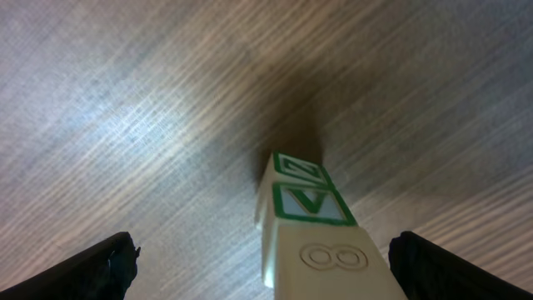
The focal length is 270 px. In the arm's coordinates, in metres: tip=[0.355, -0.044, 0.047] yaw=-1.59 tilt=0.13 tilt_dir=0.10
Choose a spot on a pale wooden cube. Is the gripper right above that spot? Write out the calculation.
Pale wooden cube: pixel (331, 267)
Where the gripper would land: (264, 246)
Offset right in the picture ≈ 0.019 m
Offset up in the picture ≈ 0.009 m (measured parallel to the ground, though from here the point appears below the landing spot)
Picture right, in the arm's axes = (cos(yaw), sin(yaw)) = (cos(-1.59), sin(-1.59)) = (-0.019, -1.000)
Picture up, in the arm's axes = (-sin(yaw), cos(yaw)) = (1.000, -0.019)
Move = offset right × picture right + offset up × picture up = 0.019 × (-0.019, -1.000) + 0.009 × (1.000, -0.019) = (0.009, -0.019) m
New position = tip + move = (0.355, -0.044) + (0.009, -0.019) = (0.364, -0.063) m
Distance to move = √(0.009² + (-0.019)²) = 0.021 m
Lined up (within 0.02 m)? 0.021 ≥ 0.02, so no
